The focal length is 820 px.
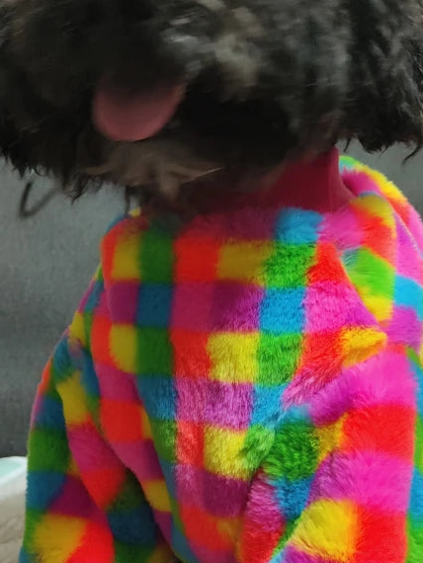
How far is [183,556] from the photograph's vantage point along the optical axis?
707mm

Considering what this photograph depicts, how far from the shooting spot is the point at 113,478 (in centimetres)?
71

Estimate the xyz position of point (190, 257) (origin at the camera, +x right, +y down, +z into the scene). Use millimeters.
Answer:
(-16, -18, 615)

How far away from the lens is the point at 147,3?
18.3 inches

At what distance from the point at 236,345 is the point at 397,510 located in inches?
6.2

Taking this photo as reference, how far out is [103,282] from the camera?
687 mm

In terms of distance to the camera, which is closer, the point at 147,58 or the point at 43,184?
the point at 147,58

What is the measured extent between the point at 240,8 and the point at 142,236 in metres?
0.21

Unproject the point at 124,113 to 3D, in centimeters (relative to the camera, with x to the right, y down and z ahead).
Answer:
(-6, -11, 52)

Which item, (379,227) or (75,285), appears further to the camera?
(75,285)

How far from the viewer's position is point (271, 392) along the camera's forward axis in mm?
582

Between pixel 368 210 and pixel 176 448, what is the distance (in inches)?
9.2

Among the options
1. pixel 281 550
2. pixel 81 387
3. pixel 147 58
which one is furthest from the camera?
pixel 81 387

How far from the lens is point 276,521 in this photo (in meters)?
0.59

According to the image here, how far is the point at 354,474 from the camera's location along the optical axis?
0.56 metres

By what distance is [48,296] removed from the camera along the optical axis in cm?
114

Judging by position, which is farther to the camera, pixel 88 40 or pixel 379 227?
pixel 379 227

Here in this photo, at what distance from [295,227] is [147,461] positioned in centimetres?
23

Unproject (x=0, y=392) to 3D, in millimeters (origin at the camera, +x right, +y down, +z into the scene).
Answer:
(-293, 155, 1116)

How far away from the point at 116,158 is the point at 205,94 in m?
0.09

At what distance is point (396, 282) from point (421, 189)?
69 cm

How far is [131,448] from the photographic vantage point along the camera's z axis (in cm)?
66

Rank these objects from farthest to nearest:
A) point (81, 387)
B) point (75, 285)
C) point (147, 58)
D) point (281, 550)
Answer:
point (75, 285) > point (81, 387) > point (281, 550) > point (147, 58)
